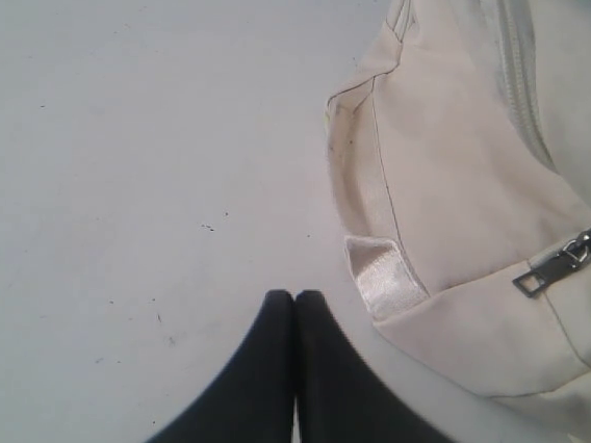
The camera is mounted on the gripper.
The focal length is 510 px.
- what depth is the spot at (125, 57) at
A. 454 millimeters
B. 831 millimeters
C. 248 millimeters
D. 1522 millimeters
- A. 454 millimeters
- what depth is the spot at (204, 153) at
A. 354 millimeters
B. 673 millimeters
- A. 354 millimeters
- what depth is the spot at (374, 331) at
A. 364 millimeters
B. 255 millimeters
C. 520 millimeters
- B. 255 millimeters
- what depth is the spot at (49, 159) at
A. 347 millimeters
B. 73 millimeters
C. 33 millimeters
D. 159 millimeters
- A. 347 millimeters
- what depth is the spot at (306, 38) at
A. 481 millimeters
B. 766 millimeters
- A. 481 millimeters
